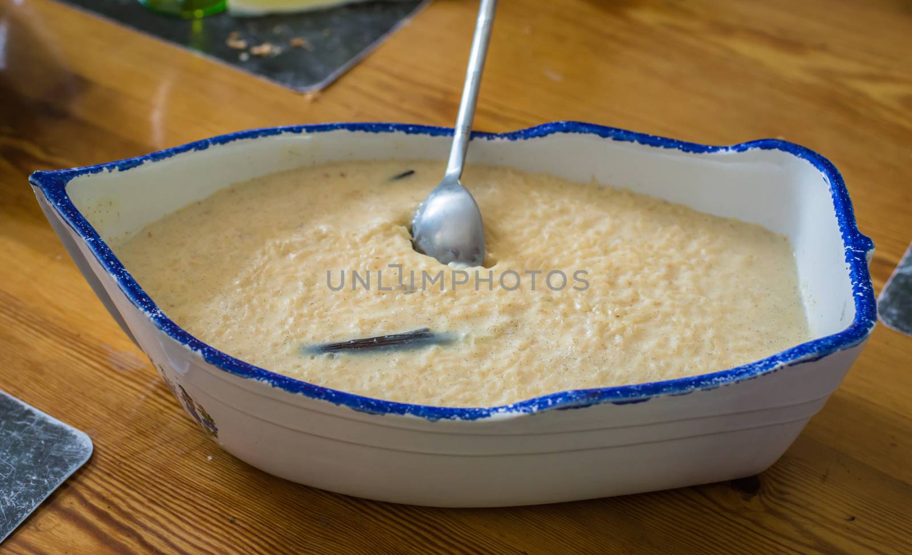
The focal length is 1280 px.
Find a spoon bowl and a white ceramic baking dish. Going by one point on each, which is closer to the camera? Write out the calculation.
Spoon bowl: pixel (450, 225), depth ≈ 59.7 cm
White ceramic baking dish: pixel (528, 428), depth ≈ 48.9 cm
Depths: 48.9 < 59.7
Answer: white ceramic baking dish
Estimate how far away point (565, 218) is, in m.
0.619
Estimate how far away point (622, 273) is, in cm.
58.9
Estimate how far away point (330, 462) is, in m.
0.521
